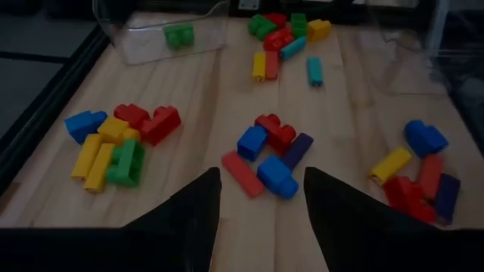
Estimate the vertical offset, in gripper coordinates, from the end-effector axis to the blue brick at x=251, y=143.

down by 7.6 centimetres

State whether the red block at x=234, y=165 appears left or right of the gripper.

left

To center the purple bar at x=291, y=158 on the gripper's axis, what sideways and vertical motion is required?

right by 6.1 centimetres; down by 10.0 centimetres

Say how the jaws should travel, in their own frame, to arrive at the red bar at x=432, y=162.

right by 27.9 centimetres; down by 10.6 centimetres; forward by 24.2 centimetres

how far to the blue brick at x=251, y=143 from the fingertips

approximately 25.7 centimetres

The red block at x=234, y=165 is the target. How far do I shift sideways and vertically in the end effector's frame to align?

left by 2.4 centimetres; down by 10.6 centimetres

